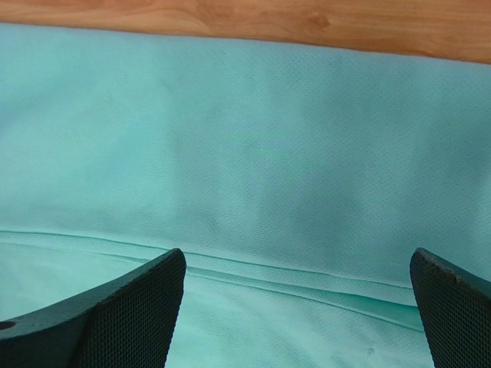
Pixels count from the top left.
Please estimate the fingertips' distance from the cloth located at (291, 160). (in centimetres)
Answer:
roughly 5.6 cm
